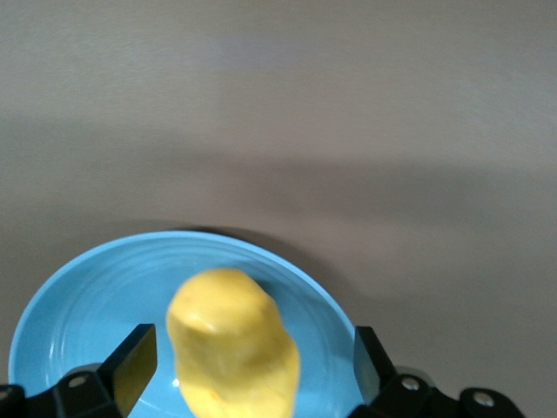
**Question:** how far the potato near <231, 340> from gripper fingers
Options: 39 mm | 20 mm
**Answer:** 20 mm

